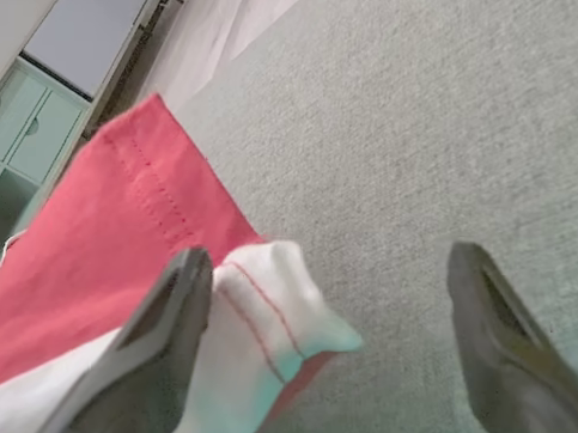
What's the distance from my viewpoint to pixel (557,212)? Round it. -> 0.13 metres.
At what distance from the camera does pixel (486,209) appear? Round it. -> 0.14 metres.
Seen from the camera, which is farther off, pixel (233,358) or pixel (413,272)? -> Pixel (413,272).
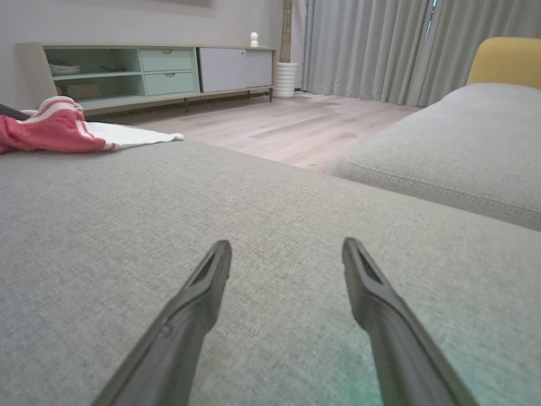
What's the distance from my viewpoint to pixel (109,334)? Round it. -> 0.10 metres.
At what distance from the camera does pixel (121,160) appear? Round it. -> 0.28 metres.
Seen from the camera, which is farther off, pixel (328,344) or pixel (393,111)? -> Pixel (393,111).
